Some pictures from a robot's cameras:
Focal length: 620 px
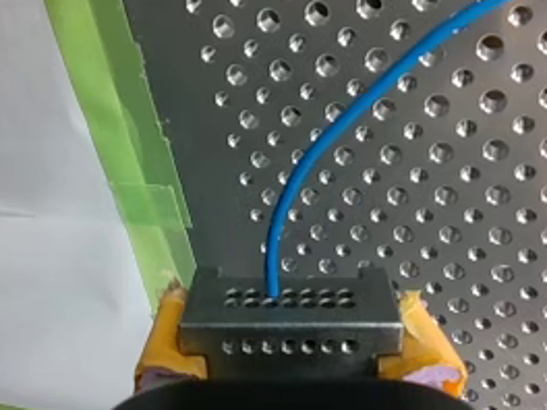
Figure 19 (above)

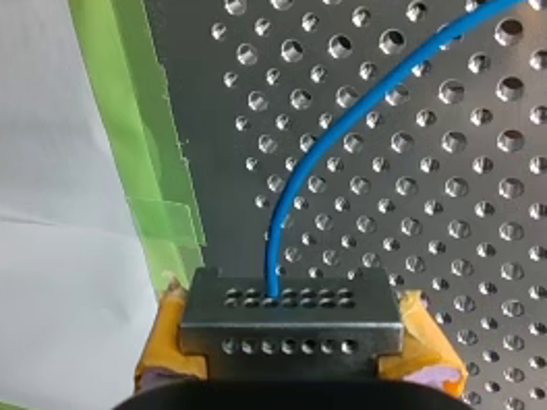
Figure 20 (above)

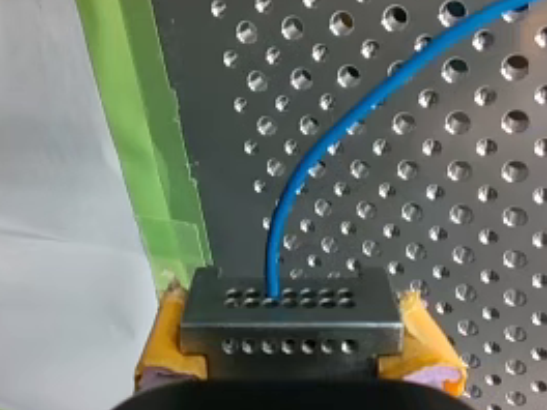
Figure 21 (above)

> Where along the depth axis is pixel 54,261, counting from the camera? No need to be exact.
40 centimetres
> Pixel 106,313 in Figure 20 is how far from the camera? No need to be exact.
40 centimetres
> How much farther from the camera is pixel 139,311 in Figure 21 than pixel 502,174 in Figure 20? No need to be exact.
14 centimetres
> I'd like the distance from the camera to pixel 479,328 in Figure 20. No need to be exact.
28 centimetres
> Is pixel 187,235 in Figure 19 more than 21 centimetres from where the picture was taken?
yes
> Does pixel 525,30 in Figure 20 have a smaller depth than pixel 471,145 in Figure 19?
yes
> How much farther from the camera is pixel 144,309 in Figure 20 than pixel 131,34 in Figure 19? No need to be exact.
11 centimetres
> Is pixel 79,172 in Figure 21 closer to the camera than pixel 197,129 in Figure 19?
no
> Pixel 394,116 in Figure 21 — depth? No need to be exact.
24 centimetres
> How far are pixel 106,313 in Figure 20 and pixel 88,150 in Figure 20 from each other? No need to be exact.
12 centimetres
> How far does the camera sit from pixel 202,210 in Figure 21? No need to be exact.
31 centimetres
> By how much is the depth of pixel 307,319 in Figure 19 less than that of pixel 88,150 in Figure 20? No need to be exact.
22 centimetres
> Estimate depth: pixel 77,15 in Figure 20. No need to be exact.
28 centimetres
